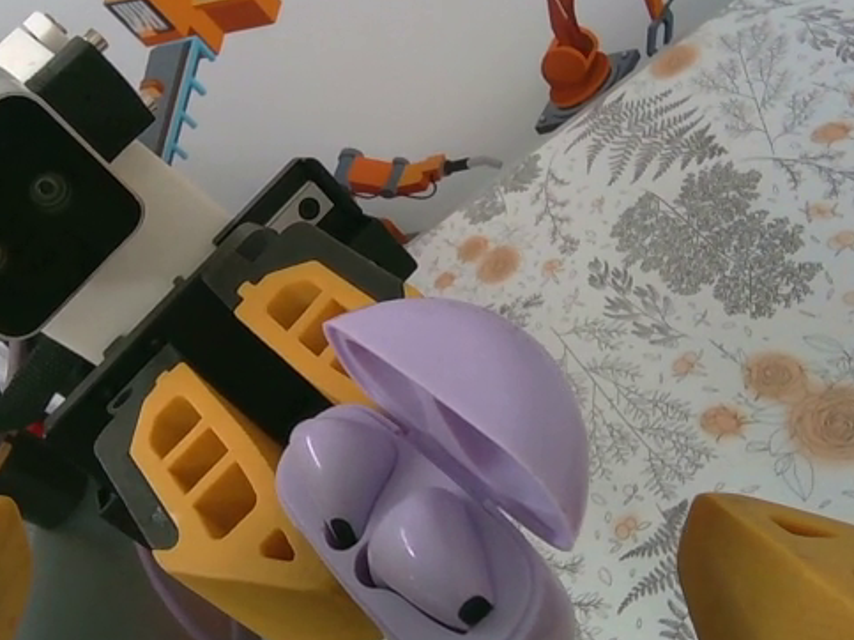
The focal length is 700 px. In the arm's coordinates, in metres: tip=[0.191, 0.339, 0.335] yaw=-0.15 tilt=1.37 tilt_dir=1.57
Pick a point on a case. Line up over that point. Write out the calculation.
Case: at (490, 632)
Going straight down, the gripper lands at: (354, 530)
Error right in the picture ≈ 0.014 m
Error up in the picture ≈ -0.015 m
Picture right, in the arm's axes = (cos(yaw), sin(yaw)) = (cos(-0.15), sin(-0.15)) = (0.989, -0.149)
Picture up, in the arm's axes = (-sin(yaw), cos(yaw)) = (0.149, 0.989)
Move = error right · picture right + error up · picture up = 0.014 · (0.989, -0.149) + (-0.015) · (0.149, 0.989) = (0.012, -0.017) m
Target = tip + move = (0.191, 0.339) + (0.012, -0.017) = (0.203, 0.322) m
Distance to move = √(0.012² + (-0.017)²) = 0.021 m
Already lined up (within 0.02 m)? 0.021 ≥ 0.02, so no
